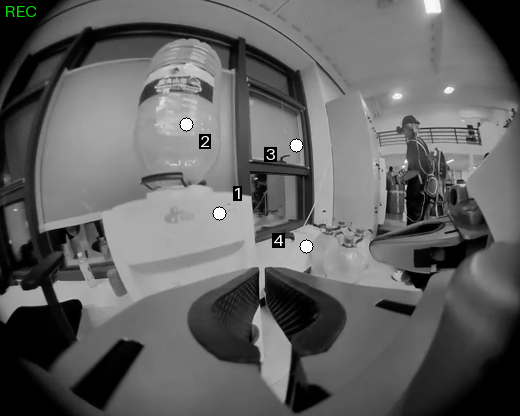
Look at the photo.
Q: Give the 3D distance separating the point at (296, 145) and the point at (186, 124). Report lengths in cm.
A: Roughly 136.2 cm
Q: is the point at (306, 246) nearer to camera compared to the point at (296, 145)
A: Yes
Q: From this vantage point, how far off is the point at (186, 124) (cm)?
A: Roughly 21.3 cm
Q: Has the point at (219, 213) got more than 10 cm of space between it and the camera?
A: Yes
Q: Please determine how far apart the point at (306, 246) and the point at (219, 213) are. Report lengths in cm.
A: Roughly 96.6 cm
